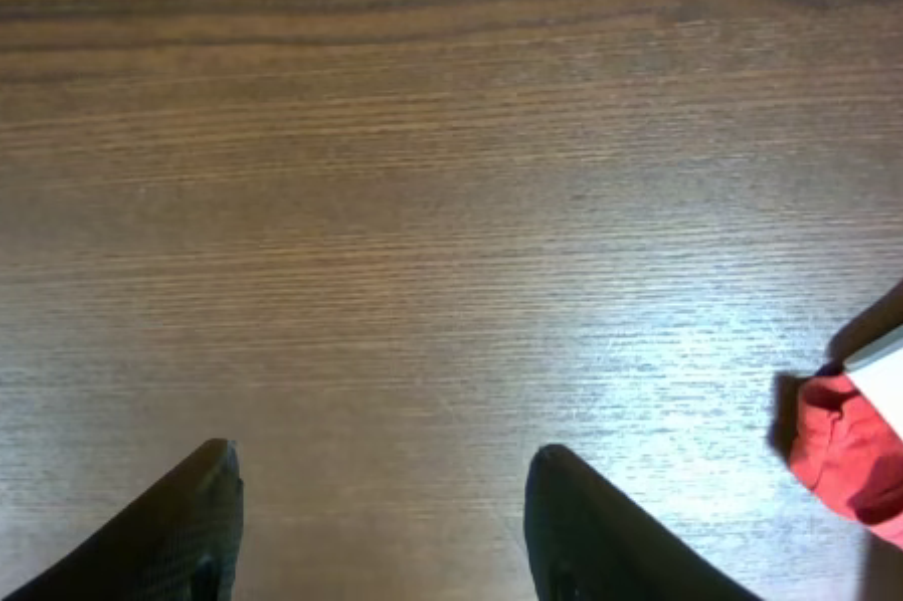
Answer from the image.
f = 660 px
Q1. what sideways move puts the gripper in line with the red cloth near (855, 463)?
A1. right by 168 millimeters

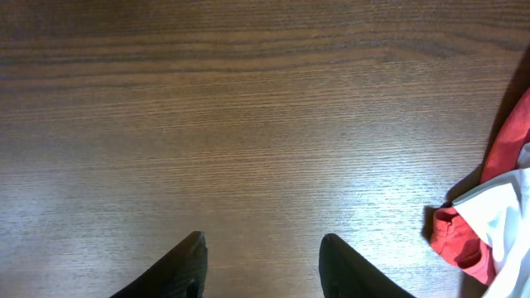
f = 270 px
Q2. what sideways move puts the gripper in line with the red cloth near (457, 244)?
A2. right by 169 millimeters

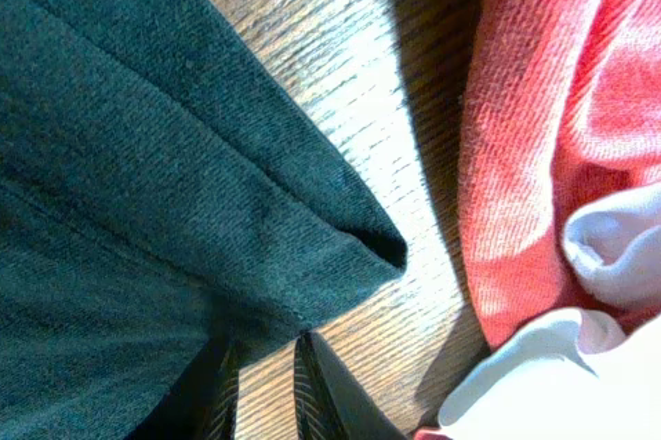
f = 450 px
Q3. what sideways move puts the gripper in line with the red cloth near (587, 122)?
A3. right by 53 millimeters

